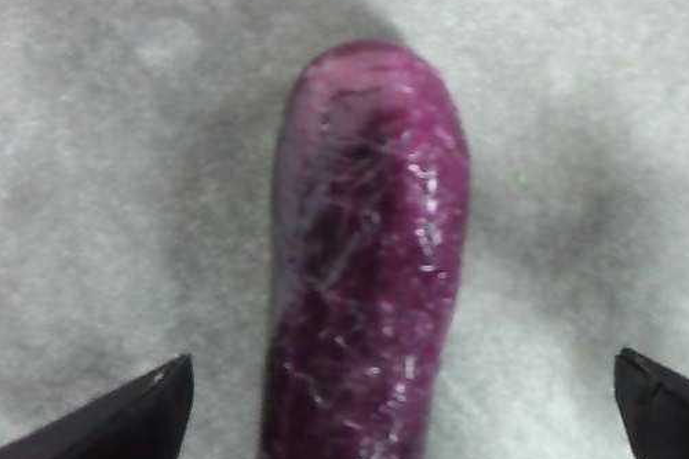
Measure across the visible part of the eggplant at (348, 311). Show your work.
True span: about 3.7 cm
Endpoints: (272, 305), (449, 319)
Span in the image = sqrt((449 - 272)^2 + (319 - 305)^2) = 178 px
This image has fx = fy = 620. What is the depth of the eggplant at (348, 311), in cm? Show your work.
Distance from the camera = focal length * true span / span in the image = 620 * 3.7 / 178 = 12.9 cm
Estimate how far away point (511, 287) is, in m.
0.154
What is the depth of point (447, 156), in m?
0.123
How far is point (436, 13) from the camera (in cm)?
15.4
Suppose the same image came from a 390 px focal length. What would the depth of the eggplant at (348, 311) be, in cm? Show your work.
Distance from the camera = focal length * true span / span in the image = 390 * 3.7 / 178 = 8.1 cm
